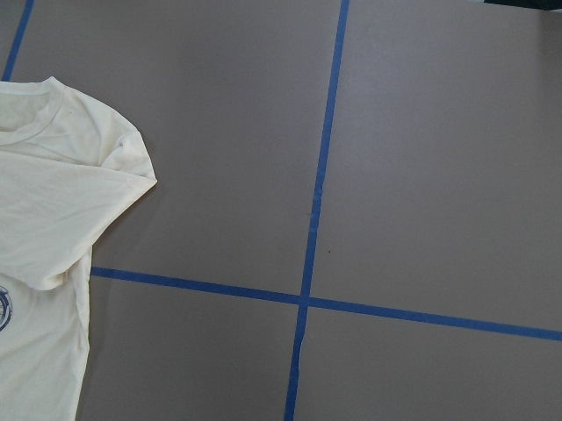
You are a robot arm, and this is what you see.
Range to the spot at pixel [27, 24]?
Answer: ~20.2 in.
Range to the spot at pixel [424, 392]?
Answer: ~16.5 in.
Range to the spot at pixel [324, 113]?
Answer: ~19.1 in.
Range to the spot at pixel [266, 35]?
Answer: ~20.0 in.
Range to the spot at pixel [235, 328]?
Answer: ~17.1 in.
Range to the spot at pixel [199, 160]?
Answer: ~18.7 in.
